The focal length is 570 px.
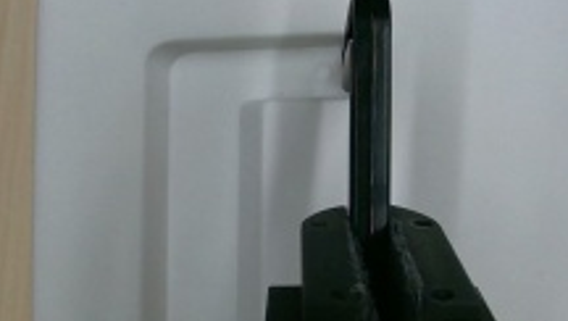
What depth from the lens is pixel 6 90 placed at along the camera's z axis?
1.154 feet

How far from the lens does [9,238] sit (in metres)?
0.34

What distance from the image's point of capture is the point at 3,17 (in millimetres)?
360

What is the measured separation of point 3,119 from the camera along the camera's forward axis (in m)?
0.35

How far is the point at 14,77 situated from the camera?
352 mm

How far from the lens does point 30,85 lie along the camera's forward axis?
13.76 inches

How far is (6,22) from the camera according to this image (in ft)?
1.18

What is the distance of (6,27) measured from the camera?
35.8 cm

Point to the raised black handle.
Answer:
[369,109]
